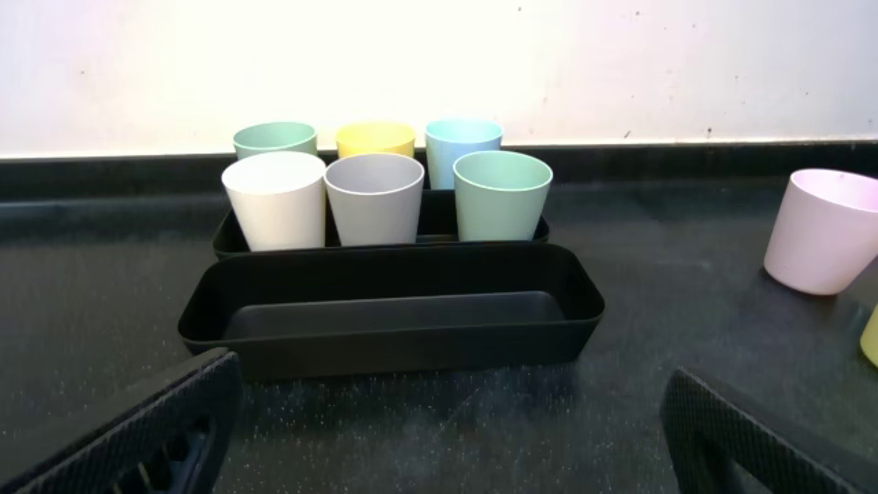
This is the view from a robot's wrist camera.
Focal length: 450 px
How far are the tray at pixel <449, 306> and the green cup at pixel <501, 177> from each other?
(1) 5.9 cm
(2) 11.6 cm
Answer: 2
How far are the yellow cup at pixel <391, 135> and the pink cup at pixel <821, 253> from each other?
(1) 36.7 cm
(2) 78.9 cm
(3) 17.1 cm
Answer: 1
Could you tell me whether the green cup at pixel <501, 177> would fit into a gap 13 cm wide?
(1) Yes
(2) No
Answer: 1
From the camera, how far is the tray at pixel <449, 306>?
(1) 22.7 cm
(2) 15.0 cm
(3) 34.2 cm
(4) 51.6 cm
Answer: 3
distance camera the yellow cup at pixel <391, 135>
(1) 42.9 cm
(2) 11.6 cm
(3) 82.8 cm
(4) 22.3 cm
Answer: 1
